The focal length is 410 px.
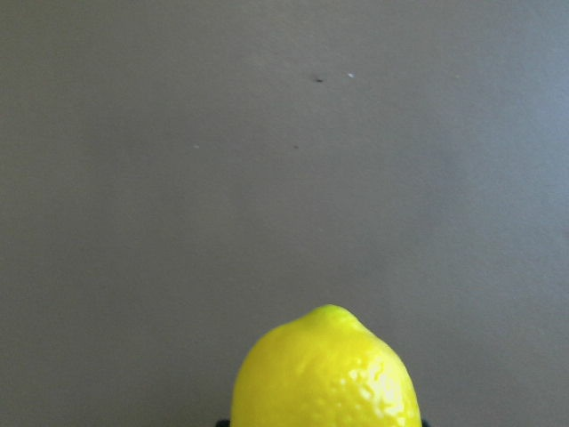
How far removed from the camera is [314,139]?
207 millimetres

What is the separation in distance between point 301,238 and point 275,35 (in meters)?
0.110

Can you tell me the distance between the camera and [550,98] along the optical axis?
0.213m

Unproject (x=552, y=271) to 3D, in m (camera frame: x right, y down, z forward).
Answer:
(0.126, 0.028, 0.193)

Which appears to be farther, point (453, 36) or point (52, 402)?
point (453, 36)

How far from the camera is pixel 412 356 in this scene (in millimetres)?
185

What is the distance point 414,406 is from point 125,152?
168mm

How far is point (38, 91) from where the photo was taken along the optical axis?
0.689 ft

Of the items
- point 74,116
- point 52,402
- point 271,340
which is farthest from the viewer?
point 74,116

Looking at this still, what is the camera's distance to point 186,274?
0.628ft

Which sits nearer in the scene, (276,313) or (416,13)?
(276,313)

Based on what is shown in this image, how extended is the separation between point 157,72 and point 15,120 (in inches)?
2.95

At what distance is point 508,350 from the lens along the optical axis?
186 millimetres

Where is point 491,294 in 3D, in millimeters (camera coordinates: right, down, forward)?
(96, 38, 191)

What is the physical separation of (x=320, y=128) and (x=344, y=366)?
0.423ft

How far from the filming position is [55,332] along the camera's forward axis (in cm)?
18.5

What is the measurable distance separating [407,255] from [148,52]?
6.62 inches

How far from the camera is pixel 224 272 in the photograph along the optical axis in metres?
0.192

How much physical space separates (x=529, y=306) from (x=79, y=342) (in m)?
0.206

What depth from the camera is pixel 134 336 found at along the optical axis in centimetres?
18.5

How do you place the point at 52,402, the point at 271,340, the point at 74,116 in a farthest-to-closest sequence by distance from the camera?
1. the point at 74,116
2. the point at 52,402
3. the point at 271,340

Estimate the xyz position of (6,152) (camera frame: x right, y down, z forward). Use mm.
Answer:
(-138, -30, 203)

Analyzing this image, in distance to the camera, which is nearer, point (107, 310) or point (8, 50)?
point (107, 310)
